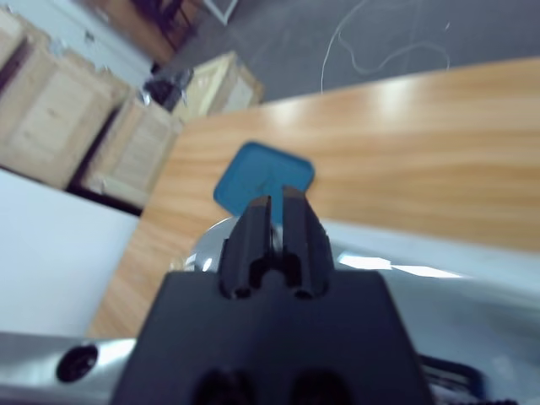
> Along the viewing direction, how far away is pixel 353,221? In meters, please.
0.373 meters
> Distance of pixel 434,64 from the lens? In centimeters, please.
123.1 centimeters
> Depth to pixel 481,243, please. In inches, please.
10.8 inches
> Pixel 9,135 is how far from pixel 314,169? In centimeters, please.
97.6 centimeters
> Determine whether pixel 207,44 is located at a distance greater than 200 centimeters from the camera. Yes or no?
yes
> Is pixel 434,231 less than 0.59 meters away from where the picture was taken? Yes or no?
yes
